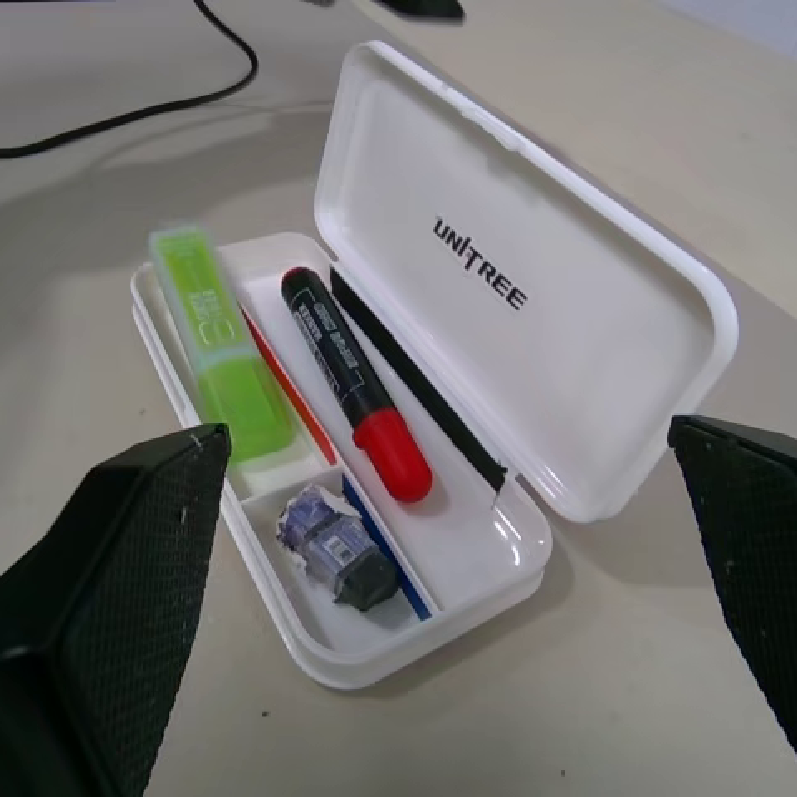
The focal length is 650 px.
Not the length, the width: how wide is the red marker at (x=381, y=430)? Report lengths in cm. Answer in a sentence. The breadth of the red marker at (x=381, y=430) is about 1.7 centimeters.
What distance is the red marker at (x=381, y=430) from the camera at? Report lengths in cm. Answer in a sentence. Relative to the camera, the red marker at (x=381, y=430) sits at a depth of 23.0 centimeters.
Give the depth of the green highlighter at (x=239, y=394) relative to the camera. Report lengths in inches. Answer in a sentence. The distance from the camera to the green highlighter at (x=239, y=394) is 9.4 inches.
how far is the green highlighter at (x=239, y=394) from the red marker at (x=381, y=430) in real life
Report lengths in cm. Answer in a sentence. The vector from the red marker at (x=381, y=430) to the green highlighter at (x=239, y=394) has a length of 5.4 centimeters.
